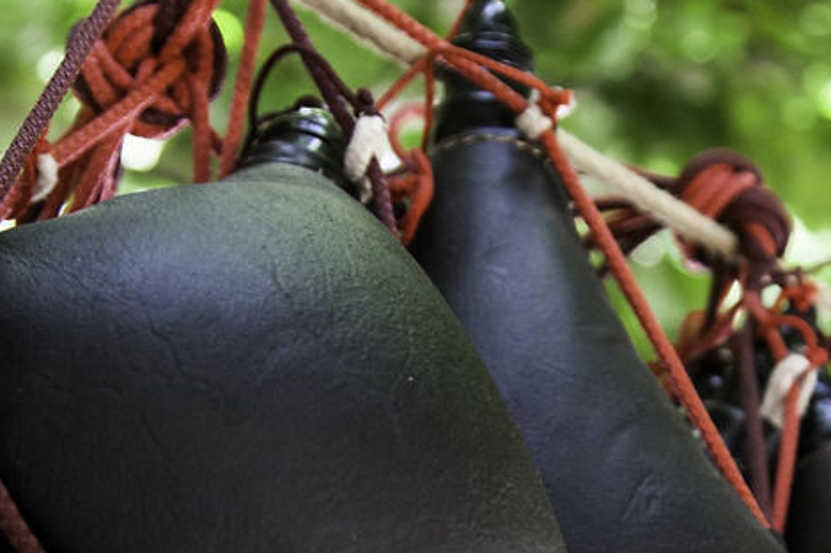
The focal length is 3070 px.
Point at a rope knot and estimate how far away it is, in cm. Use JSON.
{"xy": [153, 70], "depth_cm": 84.6}
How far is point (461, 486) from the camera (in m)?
0.703
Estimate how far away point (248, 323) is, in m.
0.699
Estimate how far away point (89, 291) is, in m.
0.699
